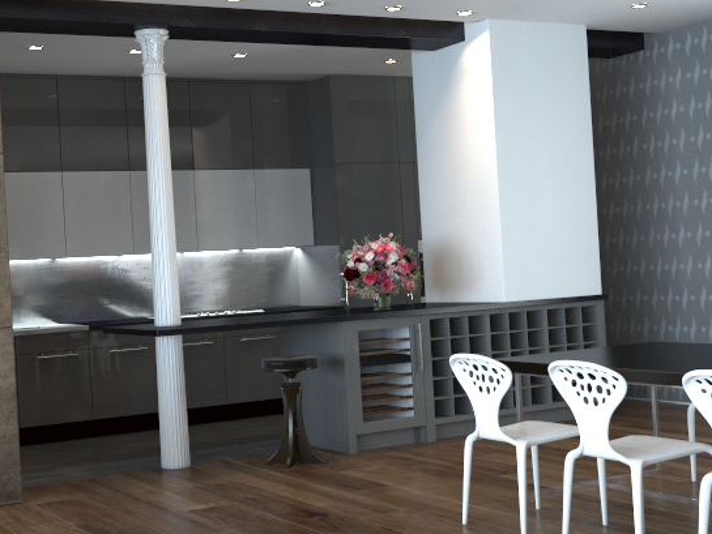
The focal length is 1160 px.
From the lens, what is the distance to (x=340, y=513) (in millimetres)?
5952

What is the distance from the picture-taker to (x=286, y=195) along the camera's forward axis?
1062cm

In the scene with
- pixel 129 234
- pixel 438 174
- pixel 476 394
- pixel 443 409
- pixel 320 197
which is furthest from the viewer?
pixel 320 197

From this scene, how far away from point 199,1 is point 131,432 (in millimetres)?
3774

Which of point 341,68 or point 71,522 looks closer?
point 71,522

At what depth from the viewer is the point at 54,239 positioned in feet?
31.0

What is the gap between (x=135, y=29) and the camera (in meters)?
7.50

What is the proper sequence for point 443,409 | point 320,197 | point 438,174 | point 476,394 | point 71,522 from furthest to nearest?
point 320,197 > point 438,174 > point 443,409 > point 71,522 > point 476,394

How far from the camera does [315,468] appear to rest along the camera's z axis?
24.1 ft

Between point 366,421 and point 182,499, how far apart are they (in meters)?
1.77

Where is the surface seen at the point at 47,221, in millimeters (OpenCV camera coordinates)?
(-2549, -379, 9427)

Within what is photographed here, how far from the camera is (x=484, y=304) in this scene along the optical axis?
8.38 metres

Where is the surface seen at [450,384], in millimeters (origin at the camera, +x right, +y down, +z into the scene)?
(663, 834, 8299)

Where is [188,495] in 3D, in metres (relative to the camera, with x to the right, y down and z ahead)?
(-0.96, 1.31, 6.61)

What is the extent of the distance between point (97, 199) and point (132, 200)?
0.32 m

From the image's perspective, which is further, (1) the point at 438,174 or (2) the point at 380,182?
(2) the point at 380,182

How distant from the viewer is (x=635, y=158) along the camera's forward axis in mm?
9832

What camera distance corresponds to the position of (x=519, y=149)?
28.2 feet

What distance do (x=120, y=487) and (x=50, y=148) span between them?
3596 mm

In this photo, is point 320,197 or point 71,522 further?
point 320,197

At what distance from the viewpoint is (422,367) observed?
8.11 meters

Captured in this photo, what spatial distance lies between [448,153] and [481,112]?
19.5 inches

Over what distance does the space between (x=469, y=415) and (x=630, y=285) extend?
93.3 inches
